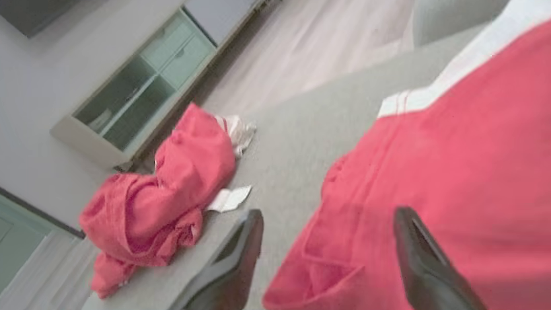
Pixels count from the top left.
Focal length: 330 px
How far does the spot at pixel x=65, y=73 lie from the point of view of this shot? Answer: About 213.6 centimetres from the camera.
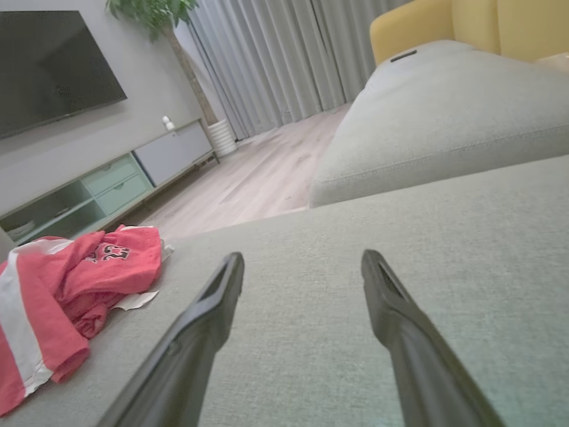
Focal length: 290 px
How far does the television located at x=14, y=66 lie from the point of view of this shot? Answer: About 196.8 centimetres from the camera.
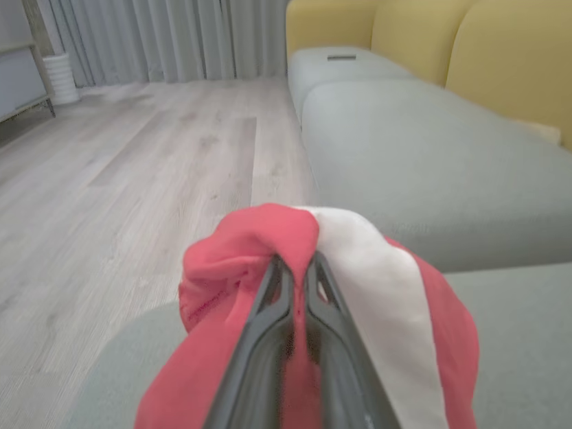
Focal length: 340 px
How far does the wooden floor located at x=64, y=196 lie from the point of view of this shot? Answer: About 143.4 centimetres from the camera.
